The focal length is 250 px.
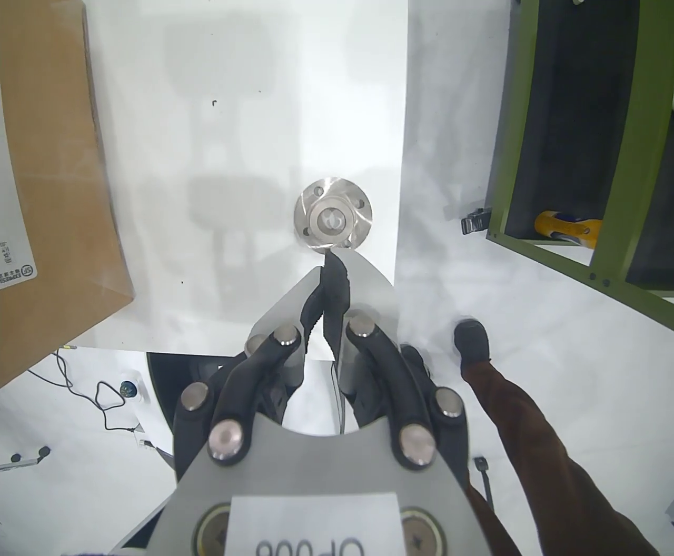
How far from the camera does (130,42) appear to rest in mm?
158

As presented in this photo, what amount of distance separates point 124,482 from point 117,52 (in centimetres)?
216.4

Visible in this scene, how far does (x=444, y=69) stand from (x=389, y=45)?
2.281ft

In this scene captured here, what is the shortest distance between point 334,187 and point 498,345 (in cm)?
103.8

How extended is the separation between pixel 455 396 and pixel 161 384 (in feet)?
2.561

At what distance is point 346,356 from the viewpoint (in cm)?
8.5

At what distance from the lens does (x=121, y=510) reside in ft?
4.867

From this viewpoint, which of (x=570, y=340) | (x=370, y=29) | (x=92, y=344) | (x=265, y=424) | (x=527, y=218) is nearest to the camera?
(x=265, y=424)

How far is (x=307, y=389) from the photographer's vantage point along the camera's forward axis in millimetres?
625

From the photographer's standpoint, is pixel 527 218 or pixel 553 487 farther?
pixel 527 218

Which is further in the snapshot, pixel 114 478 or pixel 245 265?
pixel 114 478

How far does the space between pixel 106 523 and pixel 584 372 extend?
3.037 metres

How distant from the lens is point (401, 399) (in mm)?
65

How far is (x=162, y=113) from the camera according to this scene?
17.3cm

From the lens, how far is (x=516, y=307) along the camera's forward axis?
85.9 cm

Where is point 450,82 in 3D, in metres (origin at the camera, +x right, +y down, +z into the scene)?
(0.341, -0.502, 0.654)

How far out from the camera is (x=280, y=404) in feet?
0.271

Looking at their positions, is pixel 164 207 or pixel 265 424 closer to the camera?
pixel 265 424

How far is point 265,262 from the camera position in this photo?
0.204 metres

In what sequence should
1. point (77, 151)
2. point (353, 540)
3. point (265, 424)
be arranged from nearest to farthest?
point (353, 540) → point (265, 424) → point (77, 151)

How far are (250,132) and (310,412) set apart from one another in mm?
660

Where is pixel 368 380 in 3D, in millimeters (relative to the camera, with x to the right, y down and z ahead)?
(14, 37, 80)

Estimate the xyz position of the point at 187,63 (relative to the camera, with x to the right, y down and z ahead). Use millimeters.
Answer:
(-93, -136, 161)
